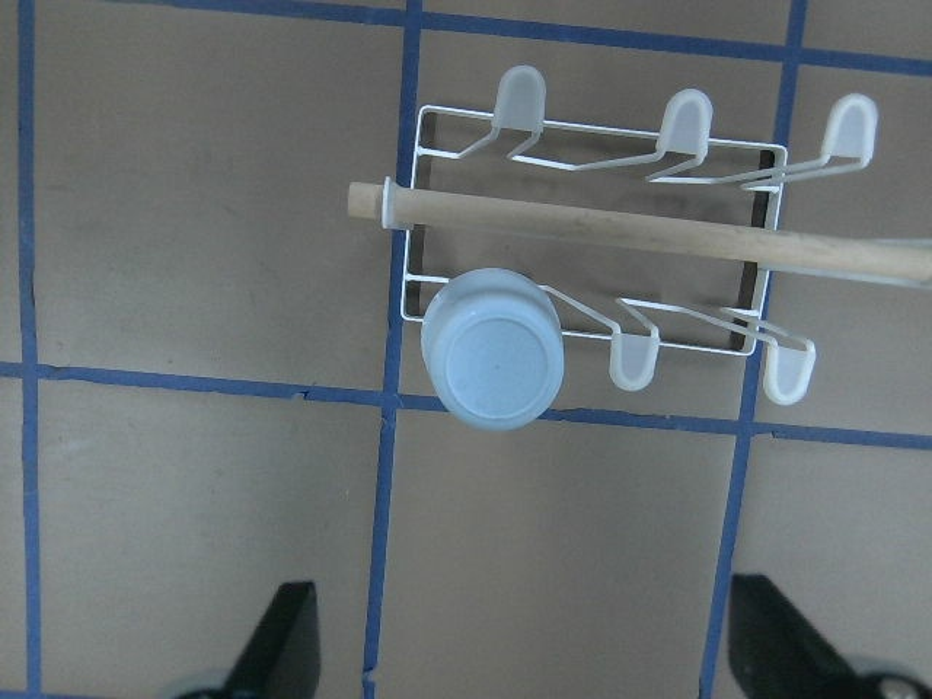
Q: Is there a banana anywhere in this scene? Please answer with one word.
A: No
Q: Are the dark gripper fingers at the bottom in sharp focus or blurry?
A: Blurry
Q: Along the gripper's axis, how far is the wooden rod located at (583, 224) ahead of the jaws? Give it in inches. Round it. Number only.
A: 4
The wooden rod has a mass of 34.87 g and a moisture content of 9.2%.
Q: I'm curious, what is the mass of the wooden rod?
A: 34.87 g
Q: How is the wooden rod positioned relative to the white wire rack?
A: Lying across it
